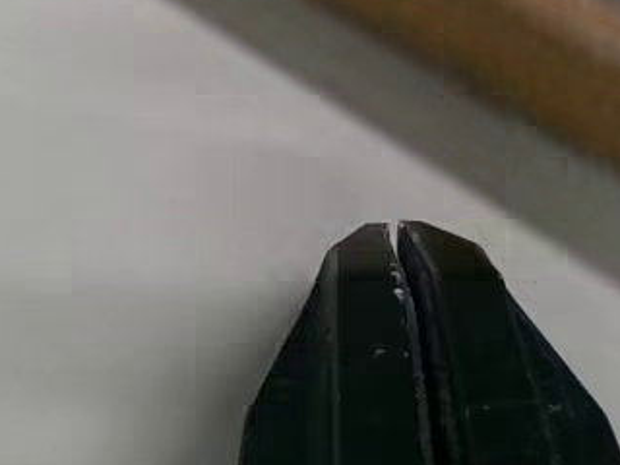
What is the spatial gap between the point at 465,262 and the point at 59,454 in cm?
5.7

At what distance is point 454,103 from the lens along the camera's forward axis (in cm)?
12.8

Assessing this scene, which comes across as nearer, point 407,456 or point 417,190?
point 407,456

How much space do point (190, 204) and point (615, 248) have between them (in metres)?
0.066

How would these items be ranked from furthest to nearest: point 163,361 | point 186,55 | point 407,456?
1. point 186,55
2. point 163,361
3. point 407,456

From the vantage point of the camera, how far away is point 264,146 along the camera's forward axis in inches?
4.95

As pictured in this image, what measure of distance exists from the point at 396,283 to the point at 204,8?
3.35 inches

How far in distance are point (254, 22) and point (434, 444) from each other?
0.096 m

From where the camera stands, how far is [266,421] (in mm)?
63

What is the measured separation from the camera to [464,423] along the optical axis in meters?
0.061

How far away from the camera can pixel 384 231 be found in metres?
0.088

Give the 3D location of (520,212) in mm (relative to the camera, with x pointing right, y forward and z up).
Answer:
(33, 121, 3)

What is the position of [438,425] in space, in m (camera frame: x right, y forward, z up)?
(0.010, 0.062, -0.016)

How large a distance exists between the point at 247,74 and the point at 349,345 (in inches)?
3.03

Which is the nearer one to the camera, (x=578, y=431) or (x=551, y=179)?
(x=578, y=431)

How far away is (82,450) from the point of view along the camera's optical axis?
0.320ft

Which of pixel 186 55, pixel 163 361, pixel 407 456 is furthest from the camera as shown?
pixel 186 55

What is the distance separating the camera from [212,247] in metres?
0.115

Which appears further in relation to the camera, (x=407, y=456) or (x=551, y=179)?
(x=551, y=179)

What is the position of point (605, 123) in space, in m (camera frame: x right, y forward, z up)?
(0.045, 0.114, 0.017)

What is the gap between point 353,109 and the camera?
129 millimetres

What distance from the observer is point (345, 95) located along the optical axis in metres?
0.130

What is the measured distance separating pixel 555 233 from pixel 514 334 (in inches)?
2.13
